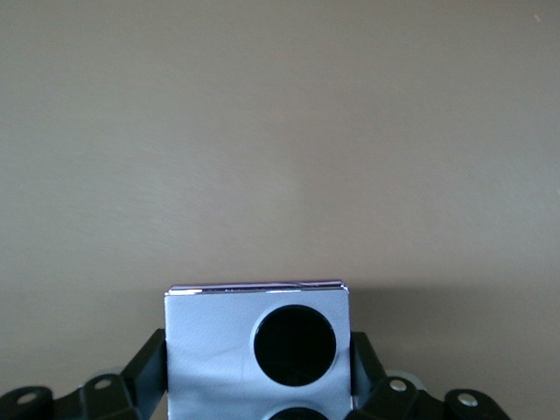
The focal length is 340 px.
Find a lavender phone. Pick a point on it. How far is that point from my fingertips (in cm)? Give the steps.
Where the fingertips would meet: at (261, 342), depth ~ 16.4 cm
Lavender phone: at (255, 349), depth ~ 12.9 cm
Forward = object depth - fingertip depth = 12.9 - 16.4 = -3.5 cm
Right of the fingertips ~ 0.0 cm
Down from the fingertips ~ -1.0 cm
Straight-line distance = sqrt(forward**2 + right**2 + down**2) = sqrt((-3.5)**2 + 0.0**2 + (-1.0)**2) = 3.6 cm
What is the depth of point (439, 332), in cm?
21.8
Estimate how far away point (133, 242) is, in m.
0.207
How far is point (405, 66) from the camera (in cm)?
23.2
